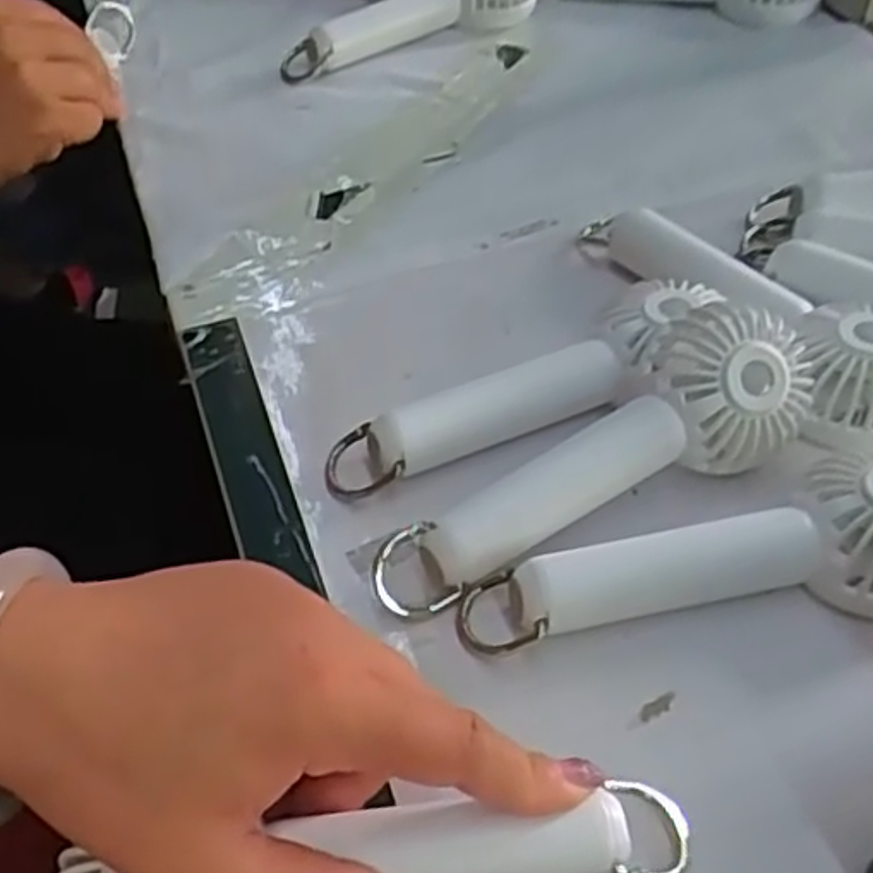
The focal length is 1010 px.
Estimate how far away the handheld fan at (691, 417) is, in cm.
34.1
